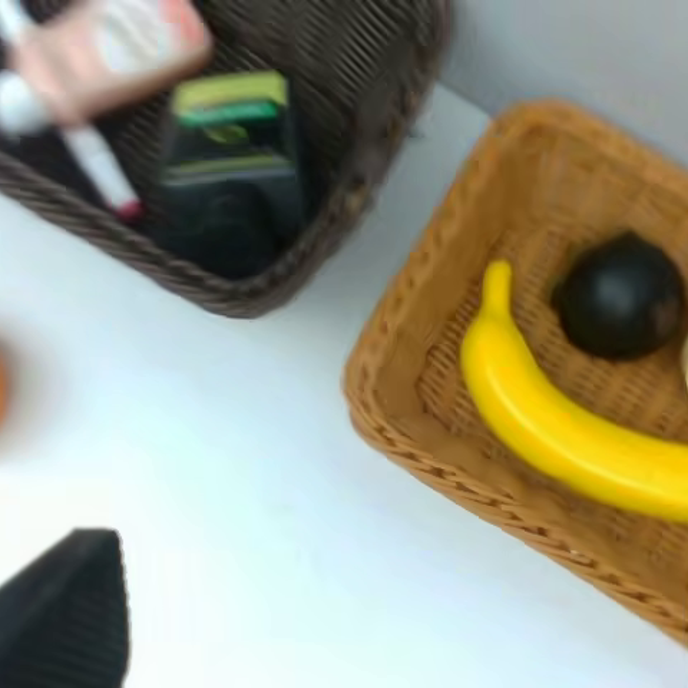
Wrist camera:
end effector lateral offset to the green bottle @ (231, 159) = 0.076 metres left
the marker @ (102, 169) distance along gripper axis = 0.346 metres
the marker @ (102, 169) horizontal side vs hand = Left
gripper approach distance the green bottle @ (231, 159) = 0.316 metres
